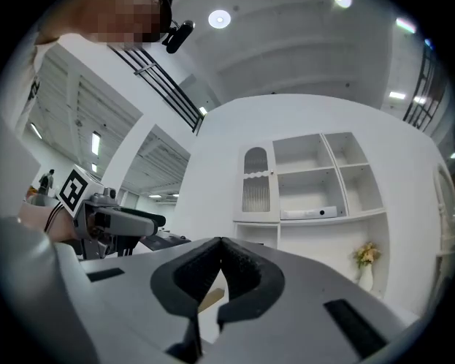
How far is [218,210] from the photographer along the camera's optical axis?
3.554 ft

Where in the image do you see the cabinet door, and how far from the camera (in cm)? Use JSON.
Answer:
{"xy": [256, 180], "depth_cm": 75.9}

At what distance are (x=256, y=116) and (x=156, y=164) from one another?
259.8cm

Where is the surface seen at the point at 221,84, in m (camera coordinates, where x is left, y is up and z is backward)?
(0.183, 3.444, -3.139)

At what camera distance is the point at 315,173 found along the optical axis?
0.633 metres

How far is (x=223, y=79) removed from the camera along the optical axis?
3.010 meters

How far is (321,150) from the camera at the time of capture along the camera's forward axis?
2.303 ft

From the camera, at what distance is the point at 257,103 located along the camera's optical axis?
5.516 ft

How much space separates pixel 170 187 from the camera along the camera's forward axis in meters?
3.926

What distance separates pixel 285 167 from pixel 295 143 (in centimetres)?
24.1

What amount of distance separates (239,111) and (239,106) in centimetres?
18.1

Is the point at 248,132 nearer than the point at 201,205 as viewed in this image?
No

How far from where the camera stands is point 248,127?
1450 millimetres

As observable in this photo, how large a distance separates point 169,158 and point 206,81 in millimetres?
2591

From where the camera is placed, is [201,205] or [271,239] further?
[201,205]

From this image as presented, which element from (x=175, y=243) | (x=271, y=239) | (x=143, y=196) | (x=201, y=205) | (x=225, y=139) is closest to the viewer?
(x=175, y=243)

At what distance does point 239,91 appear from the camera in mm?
3420

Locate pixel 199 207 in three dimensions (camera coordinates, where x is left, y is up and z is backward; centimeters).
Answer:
(31.9, -29.1, -122.7)
